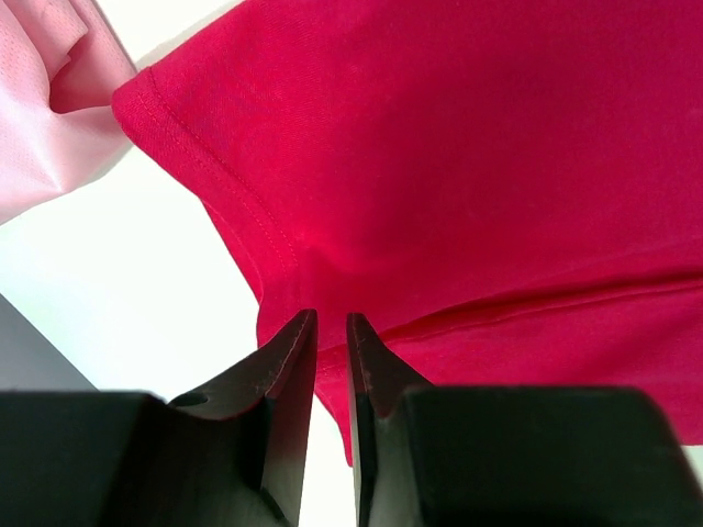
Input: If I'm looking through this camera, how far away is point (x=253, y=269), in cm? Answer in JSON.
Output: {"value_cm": 19.4}
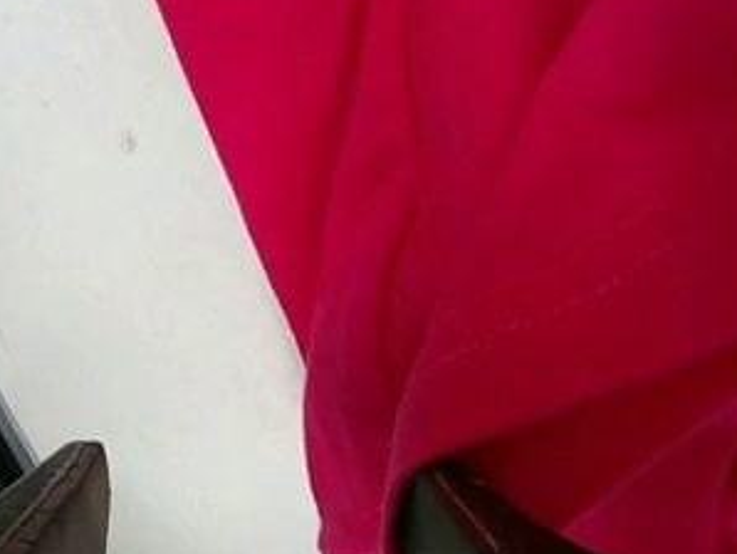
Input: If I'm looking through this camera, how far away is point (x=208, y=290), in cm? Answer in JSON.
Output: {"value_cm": 21.9}
